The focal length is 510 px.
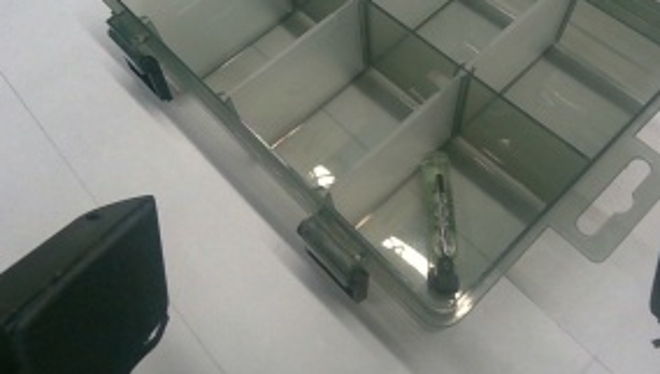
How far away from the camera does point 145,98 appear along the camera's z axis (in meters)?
0.222

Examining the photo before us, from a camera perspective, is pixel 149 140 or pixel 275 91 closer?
pixel 275 91

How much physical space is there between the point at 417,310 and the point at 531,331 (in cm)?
5.4

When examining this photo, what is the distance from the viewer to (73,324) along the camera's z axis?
0.219 ft

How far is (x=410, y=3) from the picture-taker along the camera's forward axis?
200 millimetres

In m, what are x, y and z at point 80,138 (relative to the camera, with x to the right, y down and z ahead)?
(-0.104, -0.020, 0.217)

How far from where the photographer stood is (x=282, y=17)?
0.744 ft

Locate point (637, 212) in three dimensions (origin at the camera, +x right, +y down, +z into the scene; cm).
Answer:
(8.9, 0.7, 14.0)

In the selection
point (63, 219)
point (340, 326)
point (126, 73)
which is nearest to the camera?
point (340, 326)

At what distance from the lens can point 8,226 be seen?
7.97 inches

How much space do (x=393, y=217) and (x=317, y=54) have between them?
6.5 cm

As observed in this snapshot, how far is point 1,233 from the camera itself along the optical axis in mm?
201

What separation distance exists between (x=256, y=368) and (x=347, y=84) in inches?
4.51

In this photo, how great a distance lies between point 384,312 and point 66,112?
0.160 meters

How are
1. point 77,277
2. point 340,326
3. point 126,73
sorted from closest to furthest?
1. point 77,277
2. point 340,326
3. point 126,73

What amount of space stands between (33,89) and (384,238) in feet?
0.558

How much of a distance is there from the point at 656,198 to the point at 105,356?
145 millimetres

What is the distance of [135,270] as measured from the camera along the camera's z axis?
0.082m

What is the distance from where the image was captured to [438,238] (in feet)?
0.571

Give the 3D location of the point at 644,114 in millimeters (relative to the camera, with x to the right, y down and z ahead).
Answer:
(95, -22, 146)

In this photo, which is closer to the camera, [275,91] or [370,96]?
[275,91]

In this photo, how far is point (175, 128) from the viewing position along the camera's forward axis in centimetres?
21.3
